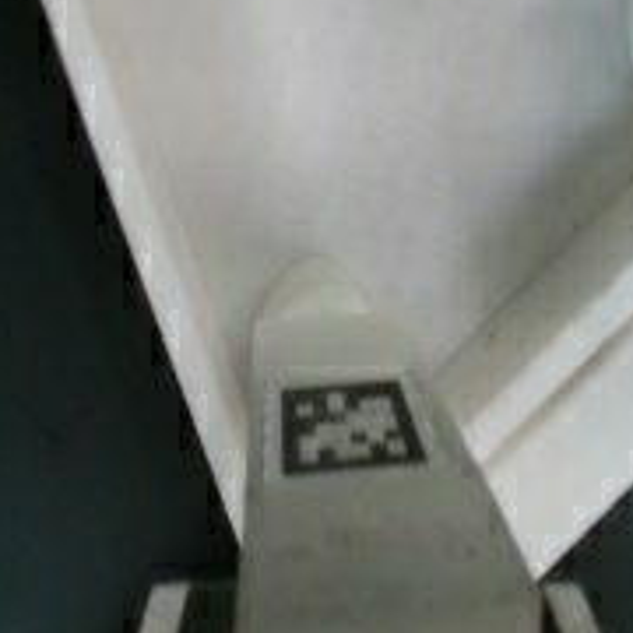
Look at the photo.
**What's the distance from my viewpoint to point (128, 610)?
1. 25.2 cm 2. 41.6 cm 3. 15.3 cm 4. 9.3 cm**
3

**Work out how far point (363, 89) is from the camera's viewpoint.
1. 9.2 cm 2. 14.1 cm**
2

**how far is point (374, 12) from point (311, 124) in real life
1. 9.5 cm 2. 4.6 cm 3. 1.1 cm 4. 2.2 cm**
4

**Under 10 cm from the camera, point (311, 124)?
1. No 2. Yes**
1

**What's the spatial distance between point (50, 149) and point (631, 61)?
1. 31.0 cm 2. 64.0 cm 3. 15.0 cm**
3

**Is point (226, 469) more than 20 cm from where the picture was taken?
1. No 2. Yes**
1

